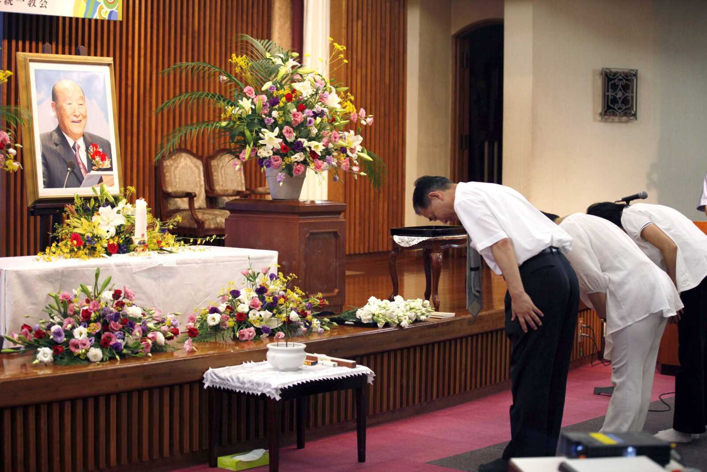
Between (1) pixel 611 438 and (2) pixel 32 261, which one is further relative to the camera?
(2) pixel 32 261

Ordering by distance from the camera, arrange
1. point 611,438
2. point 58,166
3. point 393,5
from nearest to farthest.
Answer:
point 611,438 < point 58,166 < point 393,5

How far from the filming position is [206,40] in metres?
15.5

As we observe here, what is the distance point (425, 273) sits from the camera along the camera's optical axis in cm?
1284

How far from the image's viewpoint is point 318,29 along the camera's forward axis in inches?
565

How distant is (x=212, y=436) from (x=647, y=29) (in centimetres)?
1186

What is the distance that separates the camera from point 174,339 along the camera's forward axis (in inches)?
313

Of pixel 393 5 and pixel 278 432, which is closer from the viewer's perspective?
pixel 278 432

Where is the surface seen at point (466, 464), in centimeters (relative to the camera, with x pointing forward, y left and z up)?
(735, -50, -101)

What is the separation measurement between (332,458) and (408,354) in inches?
69.7

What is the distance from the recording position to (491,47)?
67.6 feet

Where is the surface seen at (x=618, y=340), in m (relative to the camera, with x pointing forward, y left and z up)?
(7.08, -1.13, -0.44)

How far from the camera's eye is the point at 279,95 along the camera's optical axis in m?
9.61

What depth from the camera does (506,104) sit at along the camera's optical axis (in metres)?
17.4

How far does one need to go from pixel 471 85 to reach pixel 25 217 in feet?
25.0

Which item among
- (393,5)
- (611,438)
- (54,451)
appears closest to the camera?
(611,438)

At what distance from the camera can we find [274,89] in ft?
31.9

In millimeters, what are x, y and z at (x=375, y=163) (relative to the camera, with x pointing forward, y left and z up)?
(11274, -146, 488)

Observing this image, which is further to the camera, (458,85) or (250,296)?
(458,85)

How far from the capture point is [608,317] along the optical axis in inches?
276

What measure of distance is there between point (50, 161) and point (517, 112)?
7651mm

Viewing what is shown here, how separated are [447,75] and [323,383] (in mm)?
12375

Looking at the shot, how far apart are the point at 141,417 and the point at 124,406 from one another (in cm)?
21
